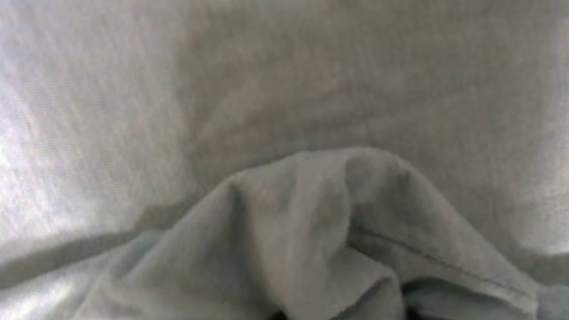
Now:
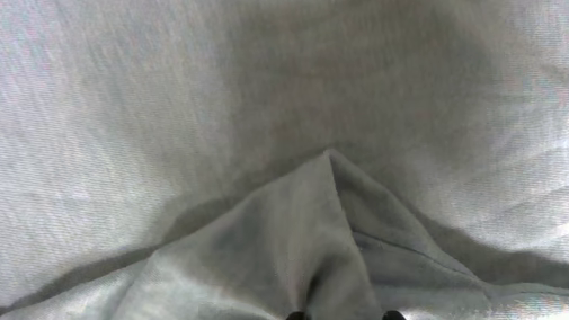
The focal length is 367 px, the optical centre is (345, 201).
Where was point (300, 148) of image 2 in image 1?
[295, 89]
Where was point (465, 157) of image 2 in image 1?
[536, 101]
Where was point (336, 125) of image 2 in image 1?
[347, 54]
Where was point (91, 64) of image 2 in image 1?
out of view
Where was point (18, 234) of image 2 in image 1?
out of view
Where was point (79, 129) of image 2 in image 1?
out of view
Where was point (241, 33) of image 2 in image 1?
out of view
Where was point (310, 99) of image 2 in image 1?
[308, 14]
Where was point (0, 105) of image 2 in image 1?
out of view
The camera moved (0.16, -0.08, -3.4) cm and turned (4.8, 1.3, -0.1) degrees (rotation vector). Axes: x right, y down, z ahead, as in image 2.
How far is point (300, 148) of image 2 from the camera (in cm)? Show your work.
Match in image 1: (295, 89)
Lens distortion: small
With the camera's turn undone = (295, 89) rotated by (-4.8, -1.3, 0.1) degrees = (288, 121)
Shift in y = 121 − 148 = -27 px
Pixels from centre = 121 − 201 = -80 px
Depth = (focal length × move down − pixels from centre × move ahead) / shift = (367 × (-0.08) − (-80) × (-3.4)) / (-27) = (-29.36 − 272) / (-27) = -301.36 / (-27) = 11.2 cm
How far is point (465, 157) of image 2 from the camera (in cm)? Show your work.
Match in image 1: (536, 101)
Lens distortion: small
With the camera's turn undone = (536, 101) rotated by (-4.8, -1.3, 0.1) degrees = (522, 135)
Shift in x = 522 − 465 = 57 px
Pixels from centre = 522 − 345 = 177 px
Depth = (focal length × move right − pixels from centre × move ahead) / shift = (367 × 0.16 − 177 × (-3.4)) / 57 = (58.72 − (-601.8)) / 57 = 660.52 / 57 = 11.6 cm
